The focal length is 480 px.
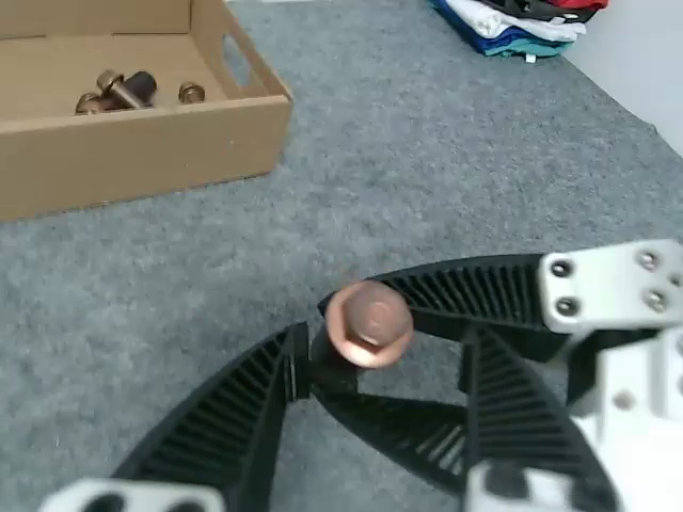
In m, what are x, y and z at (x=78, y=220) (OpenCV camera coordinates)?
(-0.161, -0.022, 0.297)

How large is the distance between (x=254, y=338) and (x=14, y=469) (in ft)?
0.418

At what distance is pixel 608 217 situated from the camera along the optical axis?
45.9 centimetres

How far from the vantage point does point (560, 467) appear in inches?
2.95

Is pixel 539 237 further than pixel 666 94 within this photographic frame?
No

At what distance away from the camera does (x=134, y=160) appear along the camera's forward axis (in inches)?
11.49

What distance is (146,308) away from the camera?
0.906 feet

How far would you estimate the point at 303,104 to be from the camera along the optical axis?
1.406 ft

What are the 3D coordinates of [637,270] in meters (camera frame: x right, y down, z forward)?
(0.081, 0.004, 0.131)

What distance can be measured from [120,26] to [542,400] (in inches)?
17.46

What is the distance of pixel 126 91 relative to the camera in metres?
0.333

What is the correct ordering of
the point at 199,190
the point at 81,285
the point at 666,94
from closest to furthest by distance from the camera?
the point at 81,285
the point at 199,190
the point at 666,94

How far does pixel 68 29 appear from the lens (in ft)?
1.266

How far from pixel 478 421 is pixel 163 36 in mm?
445

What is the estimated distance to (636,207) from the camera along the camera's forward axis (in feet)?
1.575

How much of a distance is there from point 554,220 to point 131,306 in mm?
354

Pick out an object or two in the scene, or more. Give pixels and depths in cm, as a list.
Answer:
- open-topped box (140, 159): 29.3 cm
- black sleeve (330, 374): 13.2 cm
